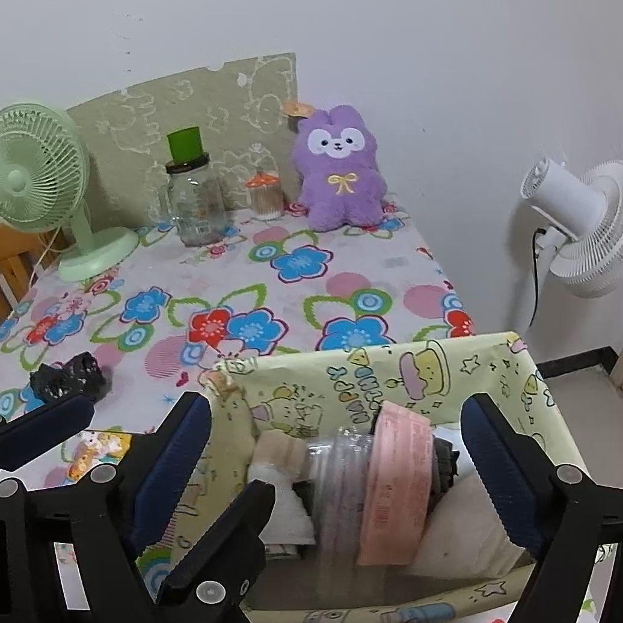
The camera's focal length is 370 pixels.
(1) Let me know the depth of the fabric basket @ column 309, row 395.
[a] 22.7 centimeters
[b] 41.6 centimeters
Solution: a
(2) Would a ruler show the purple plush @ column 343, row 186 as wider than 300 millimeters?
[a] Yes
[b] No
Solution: b
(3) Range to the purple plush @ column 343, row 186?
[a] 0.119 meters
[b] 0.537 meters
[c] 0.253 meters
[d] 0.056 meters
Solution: b
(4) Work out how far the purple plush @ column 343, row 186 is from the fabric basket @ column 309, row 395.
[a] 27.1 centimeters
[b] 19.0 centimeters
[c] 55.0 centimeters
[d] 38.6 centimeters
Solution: d
